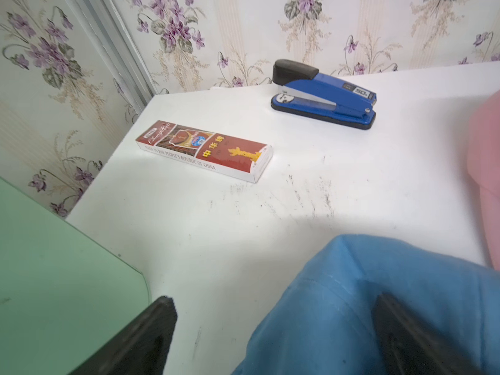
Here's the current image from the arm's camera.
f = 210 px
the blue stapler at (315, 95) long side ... 13.7 centimeters.
